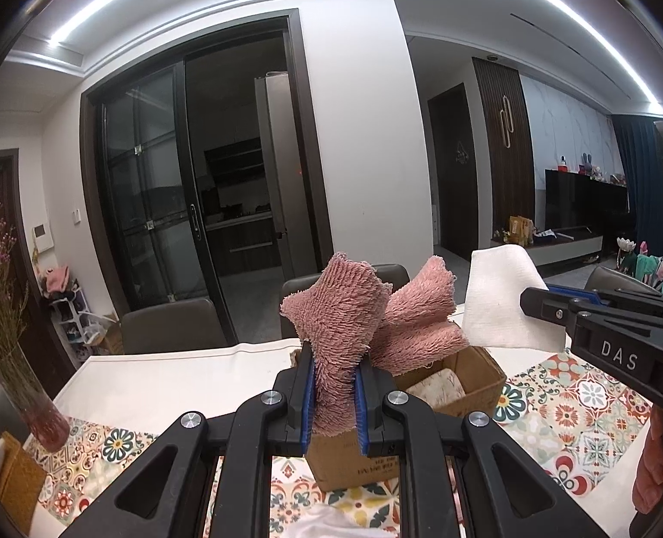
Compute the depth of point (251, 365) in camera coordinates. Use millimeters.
556mm
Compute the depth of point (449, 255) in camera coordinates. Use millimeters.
3214mm
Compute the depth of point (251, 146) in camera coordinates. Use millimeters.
3083mm
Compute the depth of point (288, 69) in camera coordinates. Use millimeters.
1154mm
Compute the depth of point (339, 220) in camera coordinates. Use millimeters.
1393mm
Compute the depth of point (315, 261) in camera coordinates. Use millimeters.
1557mm
